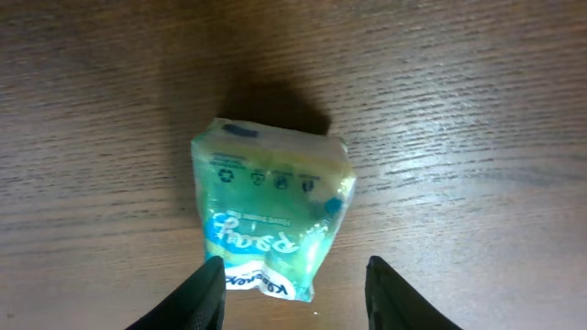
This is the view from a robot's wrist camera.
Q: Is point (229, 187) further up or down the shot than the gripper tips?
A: up
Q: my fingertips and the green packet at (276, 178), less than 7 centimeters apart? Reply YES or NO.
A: YES
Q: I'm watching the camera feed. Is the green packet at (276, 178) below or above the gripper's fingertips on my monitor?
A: above
